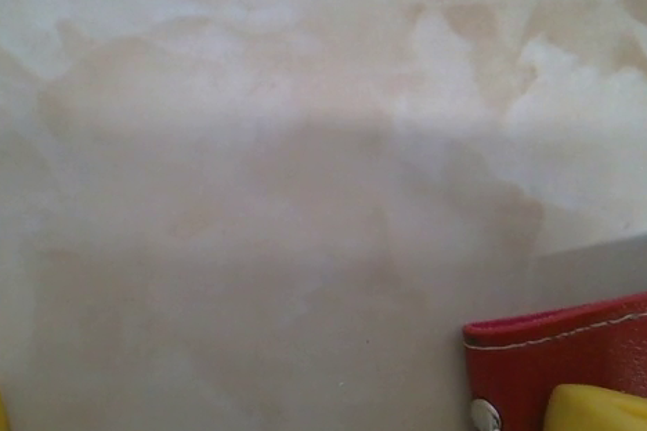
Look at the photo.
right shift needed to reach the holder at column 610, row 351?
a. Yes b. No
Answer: a.
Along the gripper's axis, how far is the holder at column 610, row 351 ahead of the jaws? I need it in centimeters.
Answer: 0.6 centimeters
